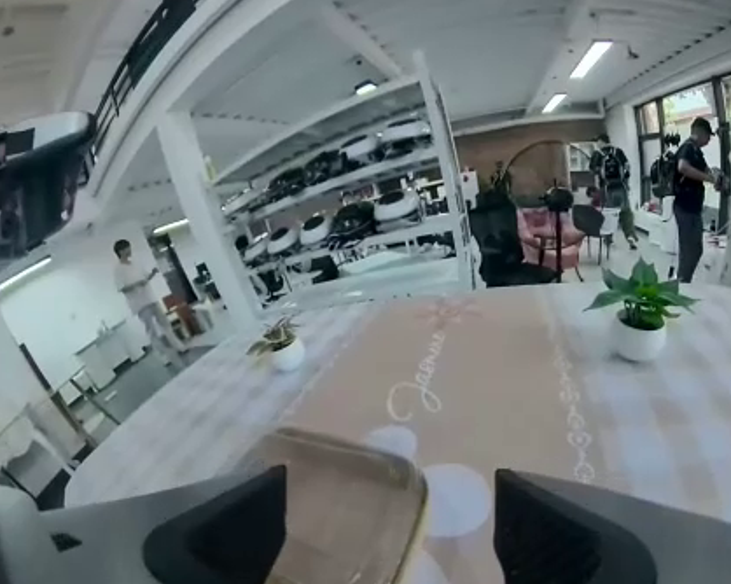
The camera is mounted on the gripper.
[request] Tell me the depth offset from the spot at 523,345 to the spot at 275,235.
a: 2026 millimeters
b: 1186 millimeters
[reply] a: 2026 millimeters
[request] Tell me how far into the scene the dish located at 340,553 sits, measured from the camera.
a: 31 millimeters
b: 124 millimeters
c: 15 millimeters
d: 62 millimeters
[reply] b: 124 millimeters
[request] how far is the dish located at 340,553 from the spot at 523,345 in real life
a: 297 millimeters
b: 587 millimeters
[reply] a: 297 millimeters
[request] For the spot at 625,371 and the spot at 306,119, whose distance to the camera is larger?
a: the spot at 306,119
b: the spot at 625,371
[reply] a: the spot at 306,119
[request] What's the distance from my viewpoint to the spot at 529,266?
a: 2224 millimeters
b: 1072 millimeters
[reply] a: 2224 millimeters
